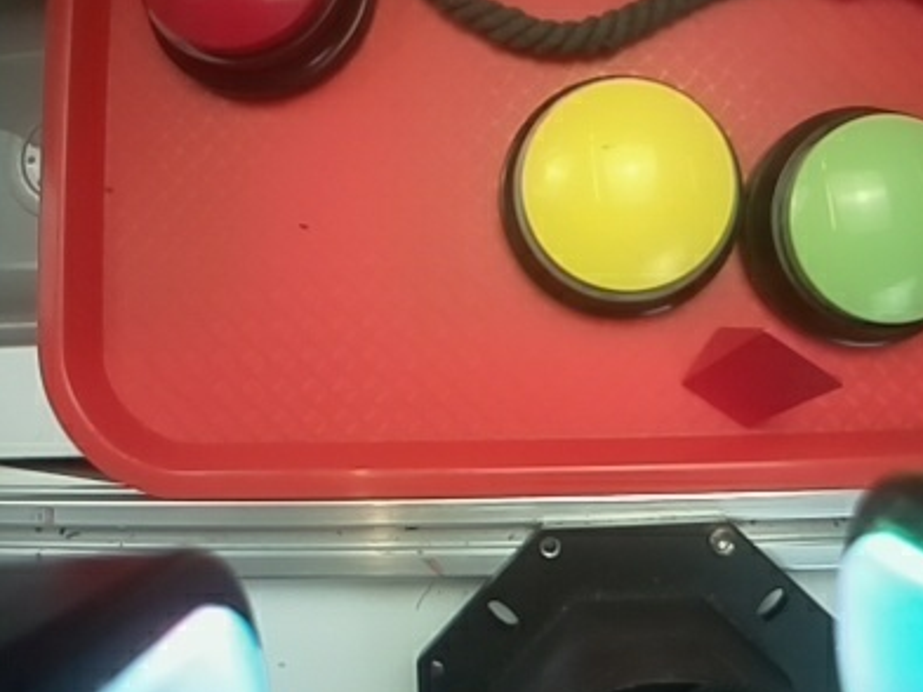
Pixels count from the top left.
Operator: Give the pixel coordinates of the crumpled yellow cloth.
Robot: crumpled yellow cloth not visible
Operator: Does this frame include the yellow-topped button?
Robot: yes
